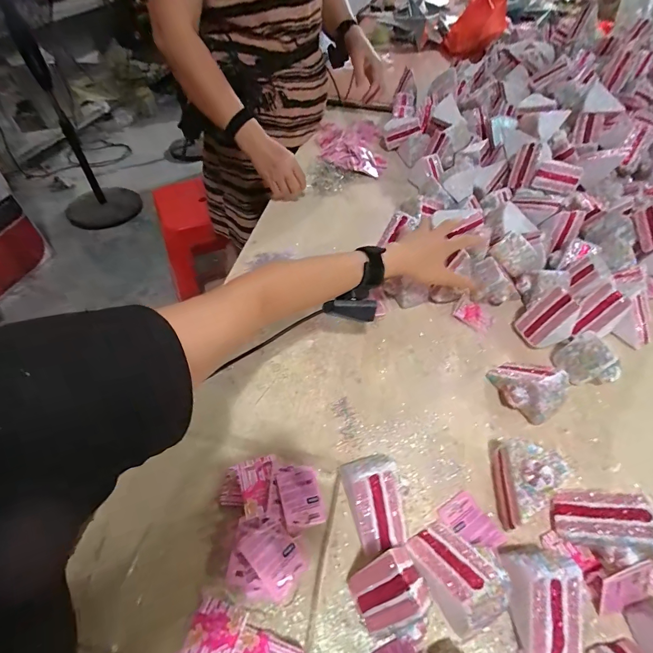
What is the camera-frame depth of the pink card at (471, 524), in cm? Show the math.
Edge pixels: (448, 500), (496, 548)
Actual span across the view: about 7.3 cm
Span in the image = sqrt((496 - 448)^2 + (548 - 500)^2) = 68 px
Focal length: about 360 px
Distance from the camera = focal length * actual span / span in the image = 360 * 7.3 / 68 = 38.6 cm
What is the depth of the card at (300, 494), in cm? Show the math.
Edge pixels: (290, 465), (308, 527)
Actual span across the view: about 7.1 cm
Span in the image = sqrt((308 - 290)^2 + (527 - 465)^2) = 65 px
Distance from the camera = focal length * actual span / span in the image = 360 * 7.1 / 65 = 39.3 cm
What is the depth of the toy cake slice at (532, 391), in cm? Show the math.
Edge pixels: (487, 379), (568, 379)
Actual span across the view: about 10.5 cm
Span in the image = 568 - 487 = 81 px
Distance from the camera = focal length * actual span / span in the image = 360 * 10.5 / 81 = 46.7 cm
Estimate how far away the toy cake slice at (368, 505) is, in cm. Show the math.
Edge pixels: (363, 457), (391, 548)
Actual span across the view: about 9.7 cm
Span in the image = sqrt((391 - 363)^2 + (548 - 457)^2) = 95 px
Distance from the camera = focal length * actual span / span in the image = 360 * 9.7 / 95 = 36.8 cm
